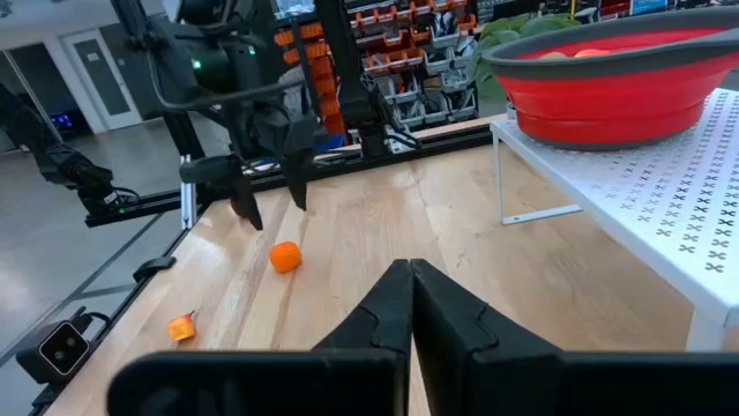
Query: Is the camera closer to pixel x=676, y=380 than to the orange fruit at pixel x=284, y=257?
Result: Yes
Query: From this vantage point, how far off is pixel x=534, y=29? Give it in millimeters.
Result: About 558mm
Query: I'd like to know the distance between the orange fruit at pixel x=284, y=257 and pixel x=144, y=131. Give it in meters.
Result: About 5.796m
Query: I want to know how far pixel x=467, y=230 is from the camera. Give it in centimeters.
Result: About 49.2cm
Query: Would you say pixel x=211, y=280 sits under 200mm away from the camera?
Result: No
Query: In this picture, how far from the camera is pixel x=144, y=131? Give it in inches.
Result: About 206.4in
